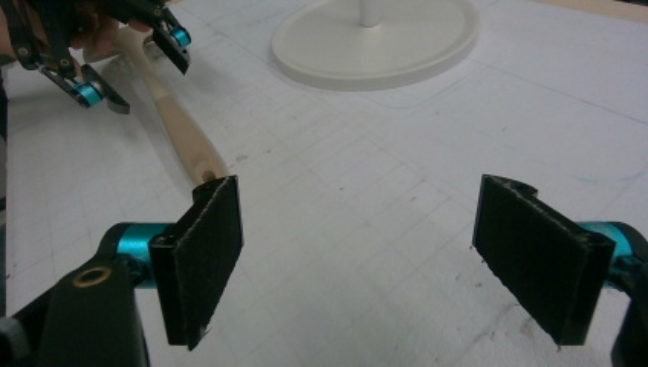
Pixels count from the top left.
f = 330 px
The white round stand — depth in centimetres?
32
